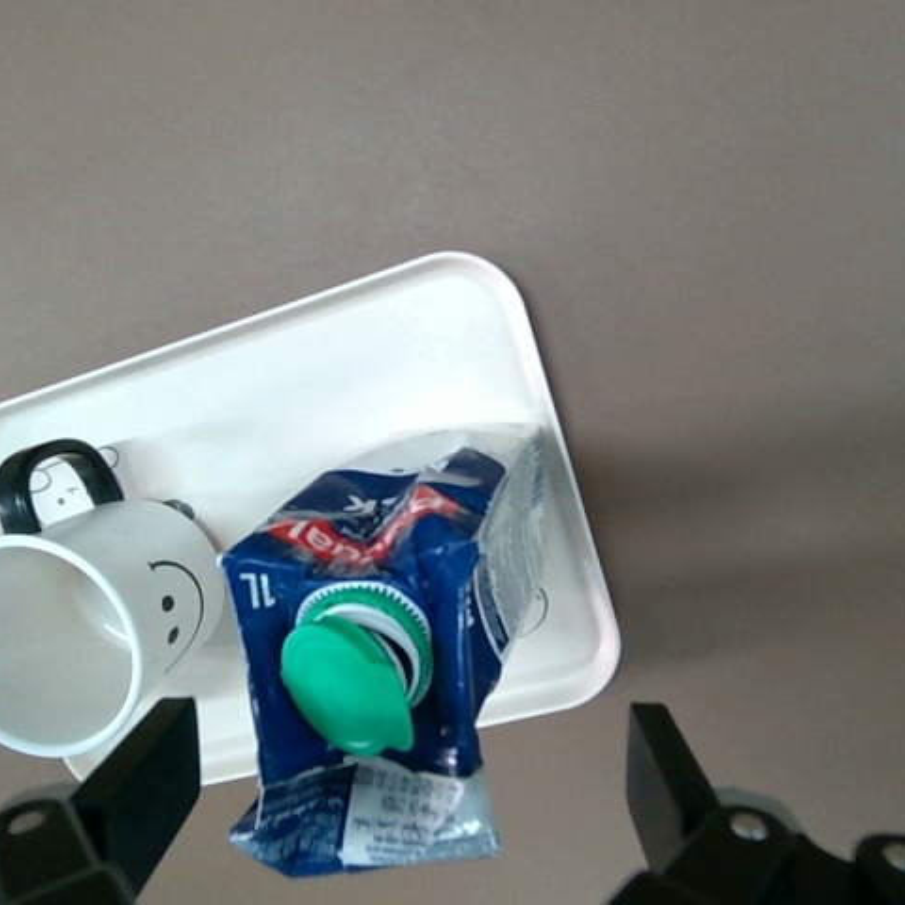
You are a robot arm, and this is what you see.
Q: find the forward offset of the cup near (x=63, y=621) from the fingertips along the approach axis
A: approx. 17.9 centimetres
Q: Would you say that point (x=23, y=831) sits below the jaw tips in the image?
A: yes
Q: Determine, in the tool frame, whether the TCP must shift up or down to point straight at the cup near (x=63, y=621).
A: down
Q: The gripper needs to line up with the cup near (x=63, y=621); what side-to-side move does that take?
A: 18.0 centimetres to the left
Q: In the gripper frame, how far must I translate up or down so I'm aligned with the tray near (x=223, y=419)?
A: 5.4 centimetres up
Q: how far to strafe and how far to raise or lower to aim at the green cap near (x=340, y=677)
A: 1.6 centimetres to the left, 1.5 centimetres up
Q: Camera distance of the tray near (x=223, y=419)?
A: approx. 35.8 centimetres
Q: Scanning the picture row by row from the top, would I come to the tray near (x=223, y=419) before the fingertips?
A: yes
